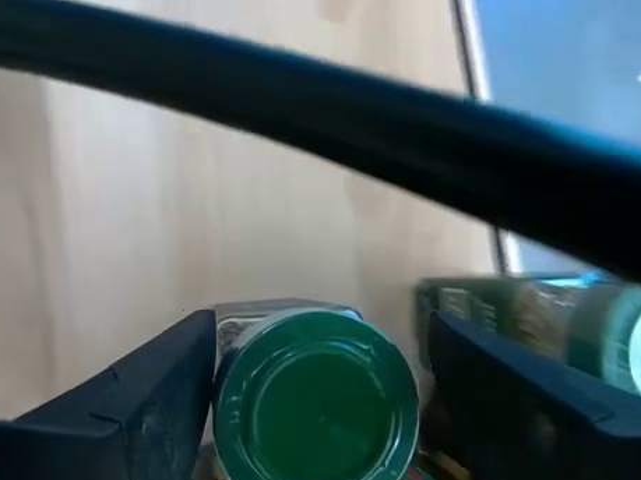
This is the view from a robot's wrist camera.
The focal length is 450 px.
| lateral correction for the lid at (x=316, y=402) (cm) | left: 0.3 |
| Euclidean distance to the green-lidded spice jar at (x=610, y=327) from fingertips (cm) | 7.4 |
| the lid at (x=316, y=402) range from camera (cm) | 9.0 |
